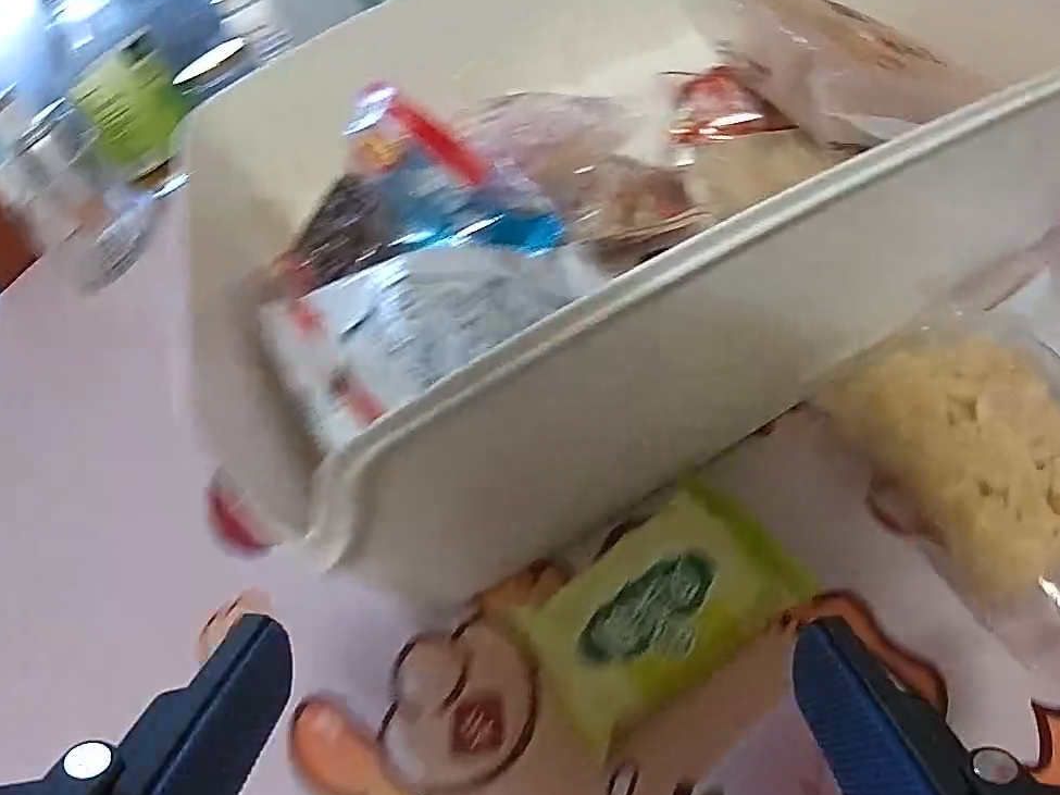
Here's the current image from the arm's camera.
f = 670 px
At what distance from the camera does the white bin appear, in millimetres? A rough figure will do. 142 mm
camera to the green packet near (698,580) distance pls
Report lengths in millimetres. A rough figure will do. 158 mm
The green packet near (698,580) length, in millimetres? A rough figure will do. 67 mm
